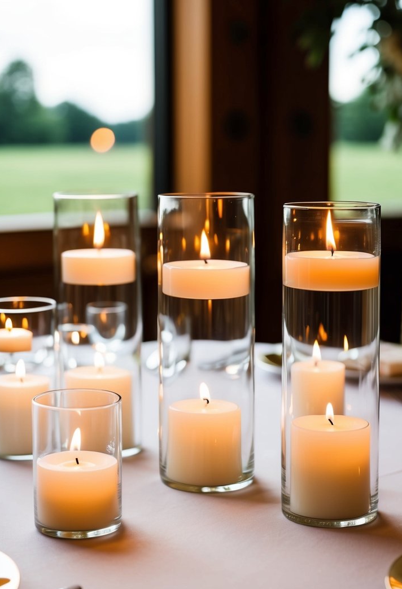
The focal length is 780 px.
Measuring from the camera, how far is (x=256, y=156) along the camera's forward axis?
315cm

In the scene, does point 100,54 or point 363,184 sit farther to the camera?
point 363,184

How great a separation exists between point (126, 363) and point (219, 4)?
220 cm

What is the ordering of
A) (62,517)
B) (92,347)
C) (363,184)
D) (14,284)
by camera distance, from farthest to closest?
(363,184) > (14,284) > (92,347) > (62,517)

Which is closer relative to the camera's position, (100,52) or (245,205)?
(245,205)

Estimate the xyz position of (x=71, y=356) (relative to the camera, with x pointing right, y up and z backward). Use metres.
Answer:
(-0.18, -0.09, -1.10)

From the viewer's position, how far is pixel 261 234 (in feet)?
10.5

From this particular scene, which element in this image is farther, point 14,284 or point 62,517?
point 14,284

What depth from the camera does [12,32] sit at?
268 centimetres

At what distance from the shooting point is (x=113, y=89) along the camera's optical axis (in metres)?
2.98

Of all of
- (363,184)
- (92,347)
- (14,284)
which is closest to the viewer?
(92,347)

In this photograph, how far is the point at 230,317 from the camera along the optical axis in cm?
91

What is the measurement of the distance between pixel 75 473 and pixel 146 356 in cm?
75

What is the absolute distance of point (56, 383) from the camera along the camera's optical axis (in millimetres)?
1098

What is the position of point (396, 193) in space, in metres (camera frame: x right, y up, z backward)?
(0.99, 0.51, -3.94)

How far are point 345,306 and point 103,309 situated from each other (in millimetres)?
417

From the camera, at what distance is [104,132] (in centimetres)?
297

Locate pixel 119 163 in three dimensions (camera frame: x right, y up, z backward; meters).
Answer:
(-0.31, 0.51, -3.02)

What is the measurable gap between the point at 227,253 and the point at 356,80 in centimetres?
281

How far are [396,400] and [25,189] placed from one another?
1914 millimetres

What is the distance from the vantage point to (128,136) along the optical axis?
3.03 meters

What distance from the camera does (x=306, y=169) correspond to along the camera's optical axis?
325cm

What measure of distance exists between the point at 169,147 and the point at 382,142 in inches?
36.8
